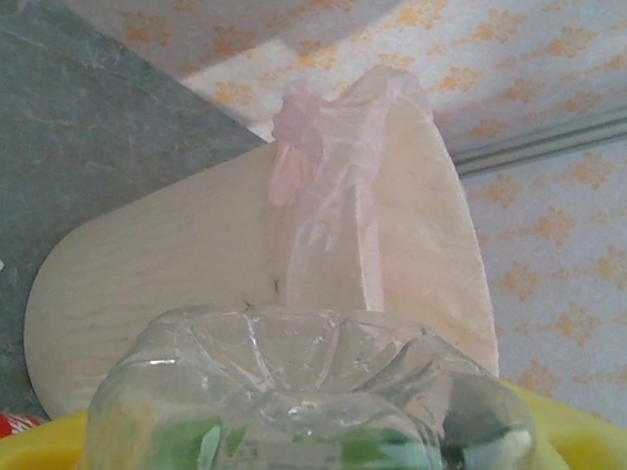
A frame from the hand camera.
Range to the surface at (204,21), in centimeters? Return JSON.
=> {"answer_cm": 51.1}
Please tell me whether the surface at (263,220) or the surface at (95,267) is farther from the camera. Return JSON.
=> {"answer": "surface at (95,267)"}
Which of the surface at (386,8) and the surface at (477,318) is at the front, depth-wise? Return JSON.
=> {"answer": "surface at (477,318)"}
